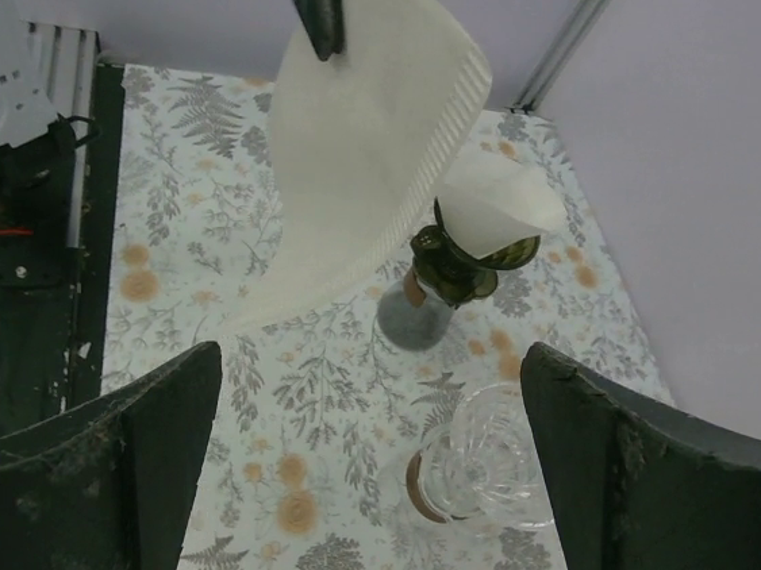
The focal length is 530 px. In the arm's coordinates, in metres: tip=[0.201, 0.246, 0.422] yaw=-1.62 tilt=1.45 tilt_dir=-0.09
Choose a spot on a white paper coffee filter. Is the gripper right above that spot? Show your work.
White paper coffee filter: pixel (369, 123)
Going straight down, the gripper lands at: (230, 543)
Gap right in the image ≈ -0.013 m, after correcting for the viewing angle (in raw pixels, the point is right of the landing spot)
Gap up in the image ≈ 0.043 m
Image right, in the arm's axes = (cos(yaw), sin(yaw)) = (cos(-1.62), sin(-1.62)) = (-0.049, -0.999)
Image up, in the arm's axes = (-sin(yaw), cos(yaw)) = (0.999, -0.049)
Move = gap right × image right + gap up × image up = -0.013 × (-0.049, -0.999) + 0.043 × (0.999, -0.049) = (0.044, 0.011) m
New position = tip + move = (0.201, 0.246) + (0.044, 0.011) = (0.245, 0.257) m
Length of the move = √(0.044² + 0.011²) = 0.045 m
Lined up (within 0.02 m)? 0.045 ≥ 0.02, so no
